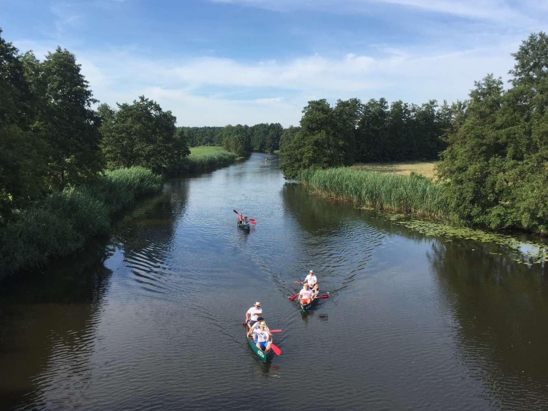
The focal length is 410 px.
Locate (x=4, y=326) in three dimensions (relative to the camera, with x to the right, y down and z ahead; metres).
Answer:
(-10.40, 4.68, 15.79)

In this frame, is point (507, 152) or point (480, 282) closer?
point (480, 282)

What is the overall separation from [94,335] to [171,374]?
431 cm

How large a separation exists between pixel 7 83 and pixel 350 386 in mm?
21772

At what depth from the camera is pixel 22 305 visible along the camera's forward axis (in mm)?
17696

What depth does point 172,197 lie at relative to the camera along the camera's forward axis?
49.2m

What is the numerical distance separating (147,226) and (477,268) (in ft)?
79.7

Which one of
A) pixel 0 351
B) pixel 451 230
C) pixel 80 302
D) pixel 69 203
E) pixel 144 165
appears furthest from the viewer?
pixel 144 165

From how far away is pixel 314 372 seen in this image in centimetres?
1313

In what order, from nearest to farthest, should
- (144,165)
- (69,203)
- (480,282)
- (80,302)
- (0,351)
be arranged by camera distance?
1. (0,351)
2. (80,302)
3. (480,282)
4. (69,203)
5. (144,165)

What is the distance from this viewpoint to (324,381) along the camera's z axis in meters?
12.6

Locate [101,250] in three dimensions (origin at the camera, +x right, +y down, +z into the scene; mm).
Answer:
(-11185, 2928, 26545)

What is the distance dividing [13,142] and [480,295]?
22629 mm

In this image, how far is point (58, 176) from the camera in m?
32.1

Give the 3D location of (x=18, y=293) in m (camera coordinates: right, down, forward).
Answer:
(-11.80, 4.07, 18.91)

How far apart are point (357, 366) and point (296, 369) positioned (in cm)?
201

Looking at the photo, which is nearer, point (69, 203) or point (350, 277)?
point (350, 277)

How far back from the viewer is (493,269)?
23.7 m

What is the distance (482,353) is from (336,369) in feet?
18.3

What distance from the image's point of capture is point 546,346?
49.4 ft

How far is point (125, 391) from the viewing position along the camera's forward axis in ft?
39.6

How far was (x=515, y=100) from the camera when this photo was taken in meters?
30.3

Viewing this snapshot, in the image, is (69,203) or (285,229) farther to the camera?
(285,229)
